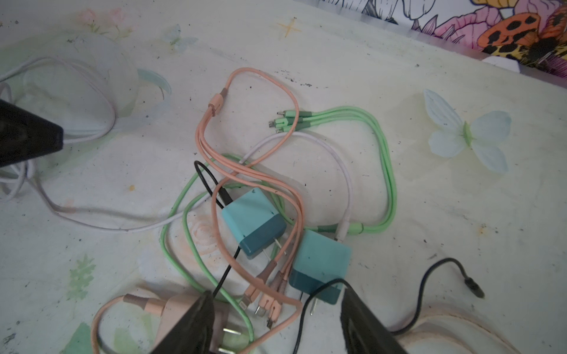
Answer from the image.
Is the teal adapter at (257,224) small enough across to fit a 2 cm opening? Return JSON.

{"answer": false}

